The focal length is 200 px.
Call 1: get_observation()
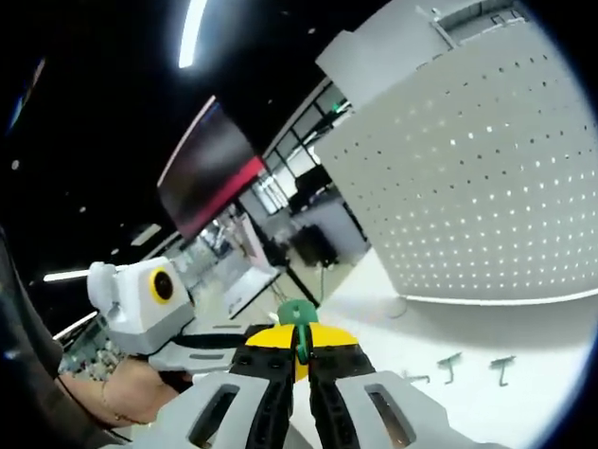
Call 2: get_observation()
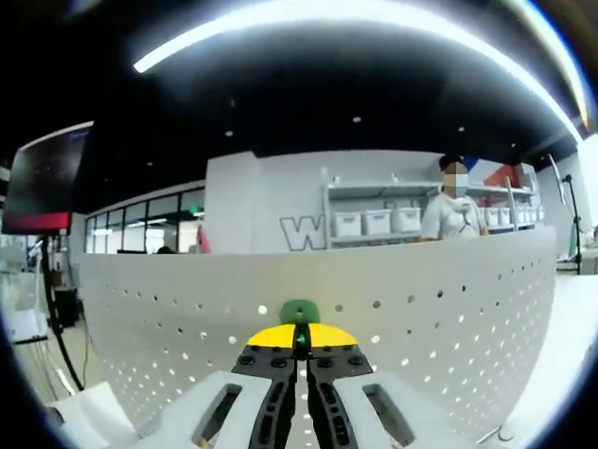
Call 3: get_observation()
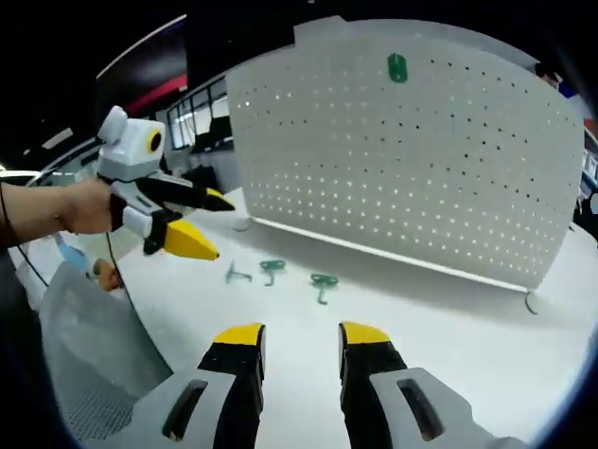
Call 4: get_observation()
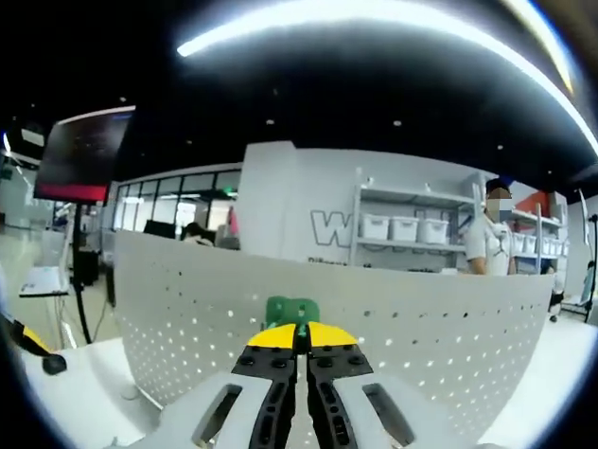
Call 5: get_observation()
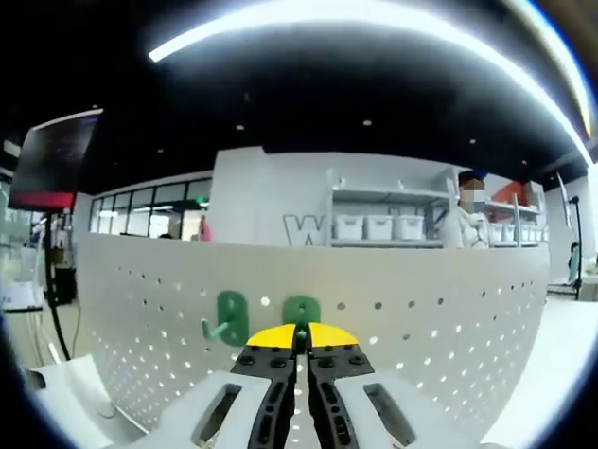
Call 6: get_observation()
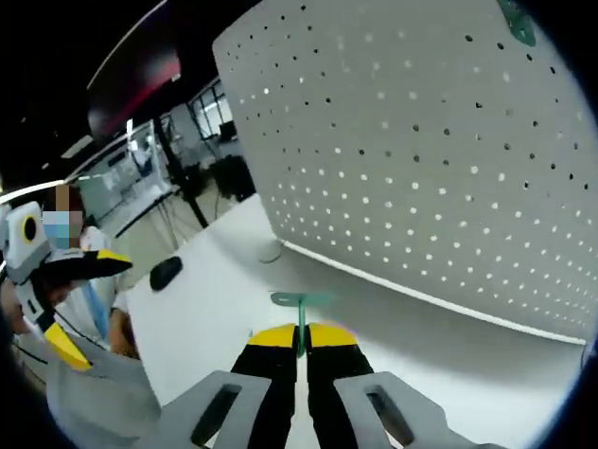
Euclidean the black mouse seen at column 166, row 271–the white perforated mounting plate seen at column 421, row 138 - 47.4 cm
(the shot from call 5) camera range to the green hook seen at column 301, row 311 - 12.2 cm
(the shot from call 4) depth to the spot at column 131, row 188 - 446.2 cm
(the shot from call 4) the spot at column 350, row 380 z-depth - 5.2 cm
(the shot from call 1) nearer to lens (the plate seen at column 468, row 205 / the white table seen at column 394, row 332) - The plate
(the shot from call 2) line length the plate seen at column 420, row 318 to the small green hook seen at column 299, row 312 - 8.7 cm
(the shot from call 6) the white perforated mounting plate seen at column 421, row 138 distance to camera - 12.5 cm
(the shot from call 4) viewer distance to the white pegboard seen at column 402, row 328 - 14.1 cm
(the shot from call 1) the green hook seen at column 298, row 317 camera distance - 11.6 cm
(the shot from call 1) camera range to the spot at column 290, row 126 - 440.6 cm
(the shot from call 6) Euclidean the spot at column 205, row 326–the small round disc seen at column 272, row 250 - 18.1 cm
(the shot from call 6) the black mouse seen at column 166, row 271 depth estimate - 35.4 cm
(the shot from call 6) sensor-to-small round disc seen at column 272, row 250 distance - 36.7 cm
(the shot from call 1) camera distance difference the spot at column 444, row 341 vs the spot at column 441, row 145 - 5.0 cm
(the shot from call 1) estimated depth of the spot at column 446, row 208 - 21.6 cm
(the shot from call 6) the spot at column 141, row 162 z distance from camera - 339.7 cm
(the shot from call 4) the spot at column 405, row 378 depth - 13.1 cm
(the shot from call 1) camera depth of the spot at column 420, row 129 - 18.5 cm
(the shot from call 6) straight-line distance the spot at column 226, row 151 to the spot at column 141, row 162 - 283.0 cm
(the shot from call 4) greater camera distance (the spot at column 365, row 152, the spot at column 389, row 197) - The spot at column 365, row 152
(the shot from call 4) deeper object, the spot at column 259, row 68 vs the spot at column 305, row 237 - The spot at column 305, row 237
